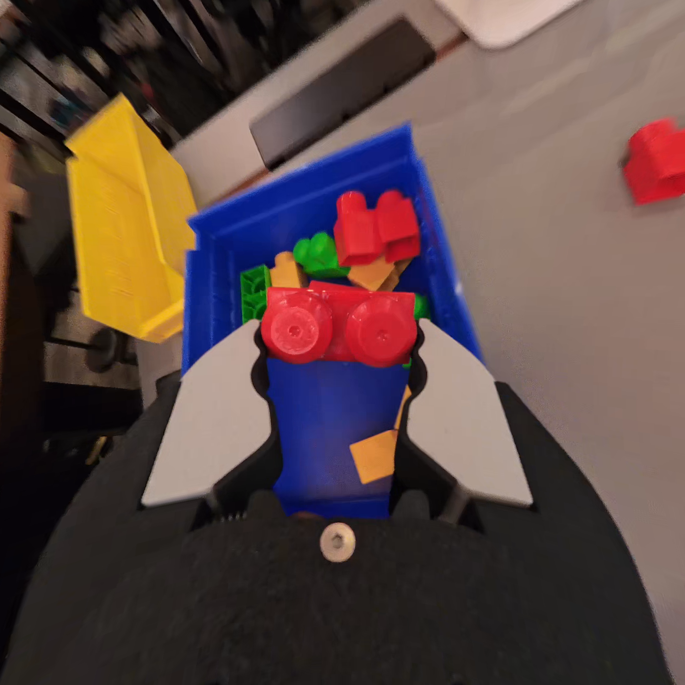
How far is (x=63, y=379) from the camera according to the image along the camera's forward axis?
1569mm

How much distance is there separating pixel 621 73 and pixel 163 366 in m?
0.585

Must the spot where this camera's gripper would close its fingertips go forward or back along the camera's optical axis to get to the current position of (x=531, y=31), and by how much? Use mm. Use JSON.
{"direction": "forward", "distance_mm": 171}

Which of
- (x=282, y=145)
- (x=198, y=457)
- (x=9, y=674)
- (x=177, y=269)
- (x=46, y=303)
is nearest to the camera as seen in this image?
(x=9, y=674)

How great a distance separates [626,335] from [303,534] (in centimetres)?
29.3

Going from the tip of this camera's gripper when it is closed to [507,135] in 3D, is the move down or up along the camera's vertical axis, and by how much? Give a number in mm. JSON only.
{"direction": "up", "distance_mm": 205}

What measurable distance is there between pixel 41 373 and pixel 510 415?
1.537ft

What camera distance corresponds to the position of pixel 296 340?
10.5 cm

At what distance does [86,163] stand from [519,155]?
53.6 centimetres

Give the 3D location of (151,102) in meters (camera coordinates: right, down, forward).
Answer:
(-0.970, -1.216, 1.456)

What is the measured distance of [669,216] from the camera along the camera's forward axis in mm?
236

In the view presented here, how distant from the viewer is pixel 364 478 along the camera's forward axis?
0.231 metres

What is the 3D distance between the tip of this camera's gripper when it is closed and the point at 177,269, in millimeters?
225

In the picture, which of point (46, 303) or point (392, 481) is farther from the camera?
point (46, 303)

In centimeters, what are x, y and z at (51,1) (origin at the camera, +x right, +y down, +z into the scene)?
(-139.3, -163.0, 137.4)

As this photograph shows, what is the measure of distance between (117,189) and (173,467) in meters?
0.515

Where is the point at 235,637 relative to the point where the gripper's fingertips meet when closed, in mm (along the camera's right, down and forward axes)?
(-14, 50, -104)

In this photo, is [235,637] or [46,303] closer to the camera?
[235,637]

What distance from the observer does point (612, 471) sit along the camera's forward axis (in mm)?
210

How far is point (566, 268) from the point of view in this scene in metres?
0.251

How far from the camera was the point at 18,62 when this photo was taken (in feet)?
9.751

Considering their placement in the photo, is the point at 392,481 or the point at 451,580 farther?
the point at 392,481

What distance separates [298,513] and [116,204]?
1.510 ft

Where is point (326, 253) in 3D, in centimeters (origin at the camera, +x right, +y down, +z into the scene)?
(-1.5, -8.2, 26.5)

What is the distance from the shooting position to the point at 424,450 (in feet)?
0.226

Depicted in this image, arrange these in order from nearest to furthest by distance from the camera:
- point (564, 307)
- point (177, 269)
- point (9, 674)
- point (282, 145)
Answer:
point (9, 674) → point (564, 307) → point (177, 269) → point (282, 145)

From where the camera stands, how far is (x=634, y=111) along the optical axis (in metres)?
0.264
